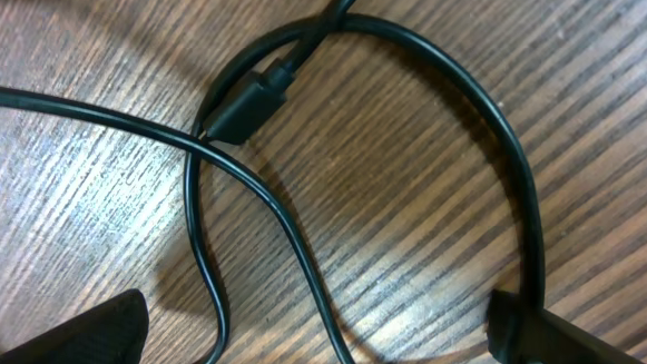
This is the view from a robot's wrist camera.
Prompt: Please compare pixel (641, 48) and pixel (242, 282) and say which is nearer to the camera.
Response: Pixel (641, 48).

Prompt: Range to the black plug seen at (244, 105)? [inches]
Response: 3.0 inches.

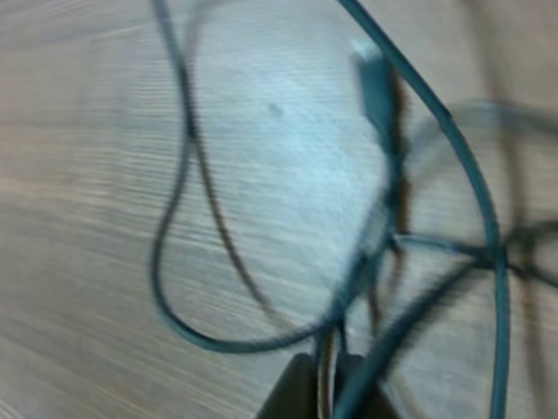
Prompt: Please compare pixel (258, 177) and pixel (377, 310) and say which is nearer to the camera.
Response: Pixel (377, 310).

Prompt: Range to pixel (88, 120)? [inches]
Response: 11.4 inches.

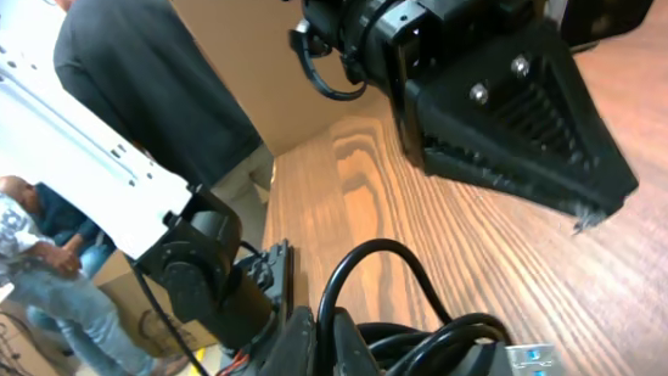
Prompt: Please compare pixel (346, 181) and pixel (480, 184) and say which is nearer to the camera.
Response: Pixel (480, 184).

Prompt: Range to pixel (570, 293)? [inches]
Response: 10.9 inches.

